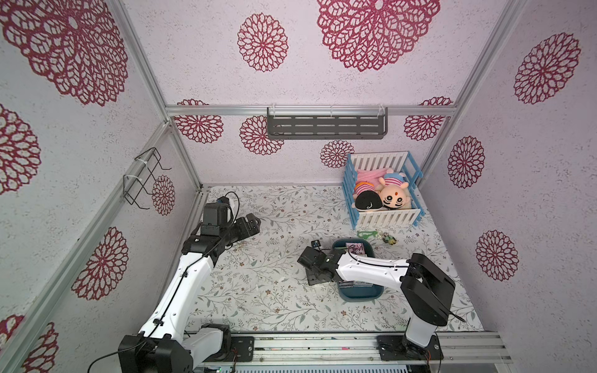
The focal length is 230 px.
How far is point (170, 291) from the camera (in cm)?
45.8
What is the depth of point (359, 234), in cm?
104.5
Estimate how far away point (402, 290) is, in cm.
50.0
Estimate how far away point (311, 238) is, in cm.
103.0
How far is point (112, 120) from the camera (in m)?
0.700
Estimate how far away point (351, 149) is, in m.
1.137
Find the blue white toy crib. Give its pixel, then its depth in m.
(404, 162), 1.123 m
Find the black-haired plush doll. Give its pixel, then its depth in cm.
(369, 199), 100.4 cm
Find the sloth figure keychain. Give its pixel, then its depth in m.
(390, 239), 1.009 m
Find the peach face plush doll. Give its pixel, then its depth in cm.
(392, 187), 104.2 cm
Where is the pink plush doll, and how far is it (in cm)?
(368, 179), 113.9 cm
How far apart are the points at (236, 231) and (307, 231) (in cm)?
43.4
